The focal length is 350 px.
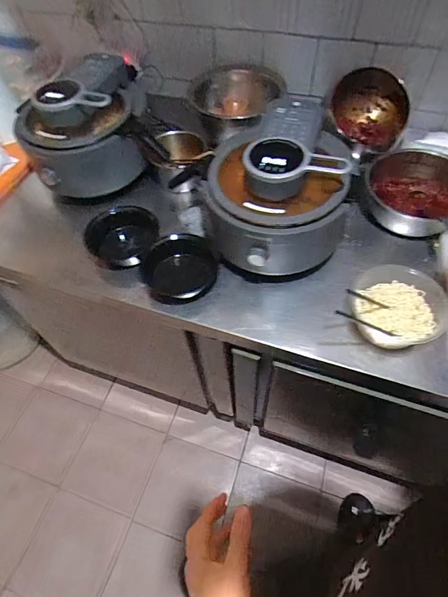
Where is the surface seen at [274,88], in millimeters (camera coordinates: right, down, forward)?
(147, -612, 1030)

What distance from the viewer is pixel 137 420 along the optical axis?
1.437m

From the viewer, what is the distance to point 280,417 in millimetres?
1215

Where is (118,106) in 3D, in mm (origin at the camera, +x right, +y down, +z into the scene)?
(-282, -514, 946)

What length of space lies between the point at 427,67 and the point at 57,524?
1832 millimetres

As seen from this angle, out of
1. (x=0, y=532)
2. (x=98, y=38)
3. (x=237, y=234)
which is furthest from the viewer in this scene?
(x=0, y=532)

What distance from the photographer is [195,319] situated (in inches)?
28.83

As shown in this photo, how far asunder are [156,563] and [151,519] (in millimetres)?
128

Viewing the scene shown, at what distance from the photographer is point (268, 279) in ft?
2.545

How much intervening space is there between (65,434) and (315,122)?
1.447 metres

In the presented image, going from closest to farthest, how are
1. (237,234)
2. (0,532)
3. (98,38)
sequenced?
(237,234) < (98,38) < (0,532)

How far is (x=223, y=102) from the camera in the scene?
106.3 cm

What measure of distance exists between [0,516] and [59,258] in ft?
3.218

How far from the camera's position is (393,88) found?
964 millimetres

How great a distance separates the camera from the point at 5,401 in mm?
1547

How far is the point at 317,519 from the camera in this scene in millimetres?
1246

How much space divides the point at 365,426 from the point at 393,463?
0.157 metres

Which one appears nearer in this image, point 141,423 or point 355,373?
point 355,373

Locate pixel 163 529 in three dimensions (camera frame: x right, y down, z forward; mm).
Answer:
(-212, 813, 1244)

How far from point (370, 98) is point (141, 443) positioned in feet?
4.570

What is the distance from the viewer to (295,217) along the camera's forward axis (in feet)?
2.105

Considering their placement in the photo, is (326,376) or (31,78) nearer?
(326,376)

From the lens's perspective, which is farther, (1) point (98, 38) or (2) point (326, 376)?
(1) point (98, 38)
